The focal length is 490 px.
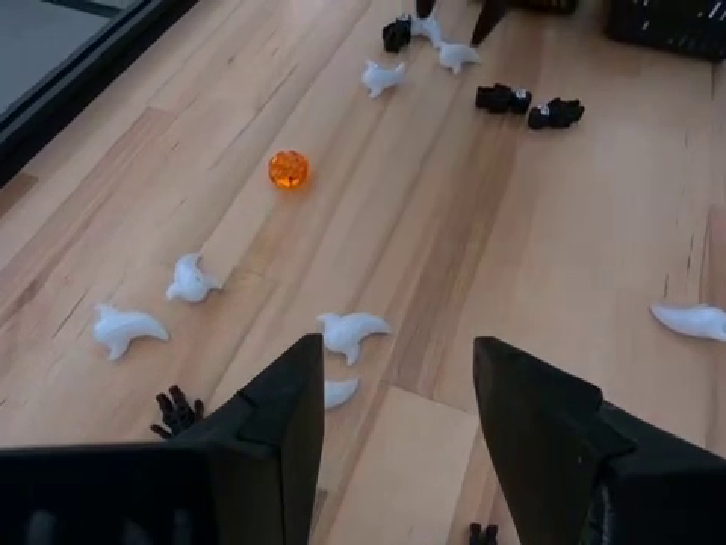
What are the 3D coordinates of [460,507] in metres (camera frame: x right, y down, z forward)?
(0.039, 0.093, 0.191)

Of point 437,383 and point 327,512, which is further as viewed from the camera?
point 437,383

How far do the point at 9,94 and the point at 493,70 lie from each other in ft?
6.247

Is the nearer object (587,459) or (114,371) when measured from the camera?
(587,459)

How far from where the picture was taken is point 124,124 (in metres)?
0.316

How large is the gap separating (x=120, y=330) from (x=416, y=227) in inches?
6.12

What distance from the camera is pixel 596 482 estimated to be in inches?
2.48

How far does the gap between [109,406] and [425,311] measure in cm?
14.9

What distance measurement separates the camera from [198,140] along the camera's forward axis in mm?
307

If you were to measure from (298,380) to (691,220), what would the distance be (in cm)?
27.2

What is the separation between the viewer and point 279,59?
1.149 feet

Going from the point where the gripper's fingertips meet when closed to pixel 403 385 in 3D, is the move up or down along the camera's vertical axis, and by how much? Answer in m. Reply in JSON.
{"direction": "down", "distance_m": 0.030}

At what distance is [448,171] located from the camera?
0.288 metres

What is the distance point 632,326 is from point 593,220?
0.065m

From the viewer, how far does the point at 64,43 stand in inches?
72.20

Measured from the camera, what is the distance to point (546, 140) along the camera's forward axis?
301 millimetres

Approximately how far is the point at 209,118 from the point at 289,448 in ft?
0.960

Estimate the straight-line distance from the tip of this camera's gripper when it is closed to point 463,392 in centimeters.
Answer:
11.7

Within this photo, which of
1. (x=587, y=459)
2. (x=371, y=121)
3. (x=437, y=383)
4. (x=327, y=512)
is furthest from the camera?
(x=371, y=121)

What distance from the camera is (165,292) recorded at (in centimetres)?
24.7

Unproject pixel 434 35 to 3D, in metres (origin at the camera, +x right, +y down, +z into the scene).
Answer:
(0.053, -0.173, 0.356)

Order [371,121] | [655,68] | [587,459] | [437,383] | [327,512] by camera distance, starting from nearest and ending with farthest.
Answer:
[587,459]
[327,512]
[437,383]
[371,121]
[655,68]

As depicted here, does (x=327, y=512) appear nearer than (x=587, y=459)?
No

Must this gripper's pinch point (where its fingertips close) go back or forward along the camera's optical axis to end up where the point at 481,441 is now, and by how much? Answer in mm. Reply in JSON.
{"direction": "forward", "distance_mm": 95}

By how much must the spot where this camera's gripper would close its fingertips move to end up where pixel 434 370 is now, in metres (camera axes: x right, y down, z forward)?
(0.020, 0.024, 0.113)

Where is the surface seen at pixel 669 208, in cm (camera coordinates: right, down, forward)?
(17.3, -3.6, 27.1)

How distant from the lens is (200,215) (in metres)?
0.273
